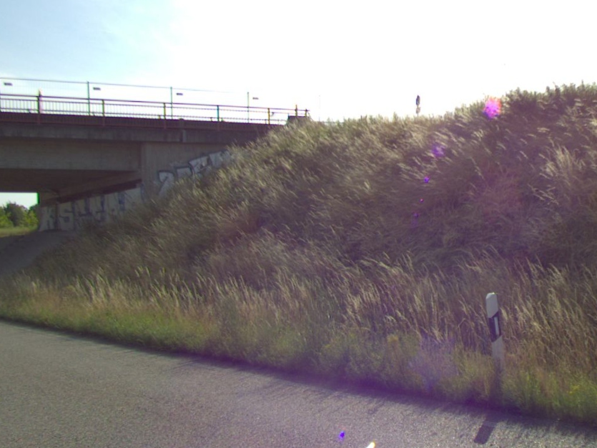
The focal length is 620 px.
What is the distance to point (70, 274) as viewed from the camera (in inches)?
905

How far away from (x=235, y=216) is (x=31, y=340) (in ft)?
29.0

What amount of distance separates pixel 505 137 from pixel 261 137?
1630 cm

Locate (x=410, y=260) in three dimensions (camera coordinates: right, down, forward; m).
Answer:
(2.28, 0.71, 12.37)

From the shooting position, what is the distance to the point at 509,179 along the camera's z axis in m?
13.6

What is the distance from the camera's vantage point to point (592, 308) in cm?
834

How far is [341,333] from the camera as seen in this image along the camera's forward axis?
826 centimetres

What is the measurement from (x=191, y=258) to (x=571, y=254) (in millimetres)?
11084

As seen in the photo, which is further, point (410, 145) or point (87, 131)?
point (87, 131)

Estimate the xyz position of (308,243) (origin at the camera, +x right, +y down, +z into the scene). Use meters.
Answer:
(0.26, 0.43, 14.00)

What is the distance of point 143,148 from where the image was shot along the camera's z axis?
29.5 metres

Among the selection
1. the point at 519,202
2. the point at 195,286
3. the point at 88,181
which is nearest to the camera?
the point at 519,202

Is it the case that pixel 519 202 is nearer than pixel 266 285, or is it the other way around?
pixel 519 202

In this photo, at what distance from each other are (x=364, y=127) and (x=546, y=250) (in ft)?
41.2

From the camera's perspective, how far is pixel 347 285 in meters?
12.6

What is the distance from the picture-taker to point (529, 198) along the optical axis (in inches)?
490

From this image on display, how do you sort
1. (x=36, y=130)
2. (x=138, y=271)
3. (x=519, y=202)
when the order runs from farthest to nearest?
(x=36, y=130), (x=138, y=271), (x=519, y=202)

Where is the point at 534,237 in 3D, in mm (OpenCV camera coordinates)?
(4240, 235, 10722)

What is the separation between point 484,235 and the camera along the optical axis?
11660mm

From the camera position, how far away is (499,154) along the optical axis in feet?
48.6

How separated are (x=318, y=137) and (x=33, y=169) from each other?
13.4 meters

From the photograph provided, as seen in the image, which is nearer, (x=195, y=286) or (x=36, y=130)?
(x=195, y=286)

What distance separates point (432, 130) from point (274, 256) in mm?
6676
